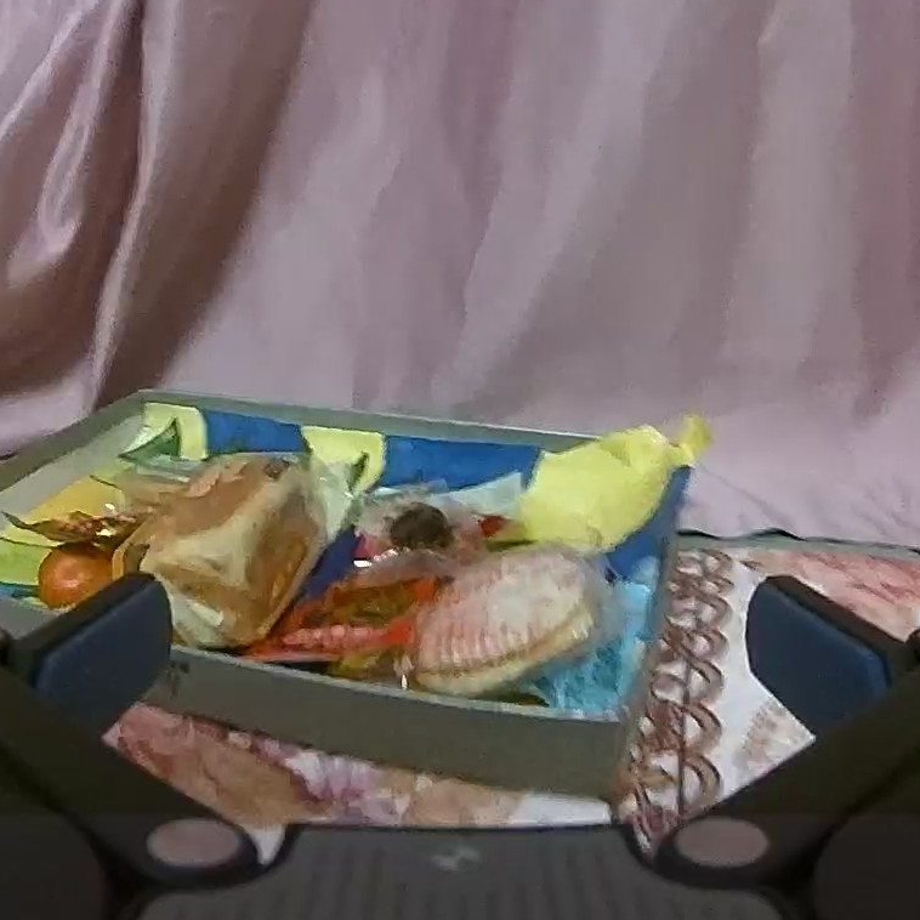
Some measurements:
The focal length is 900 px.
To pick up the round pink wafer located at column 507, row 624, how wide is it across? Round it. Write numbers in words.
three inches

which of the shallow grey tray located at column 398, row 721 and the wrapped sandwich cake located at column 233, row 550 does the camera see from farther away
the wrapped sandwich cake

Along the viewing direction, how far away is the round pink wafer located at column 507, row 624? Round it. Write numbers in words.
twelve inches

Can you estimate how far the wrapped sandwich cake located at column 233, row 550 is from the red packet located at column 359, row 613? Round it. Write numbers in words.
two inches

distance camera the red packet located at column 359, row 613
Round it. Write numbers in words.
thirteen inches

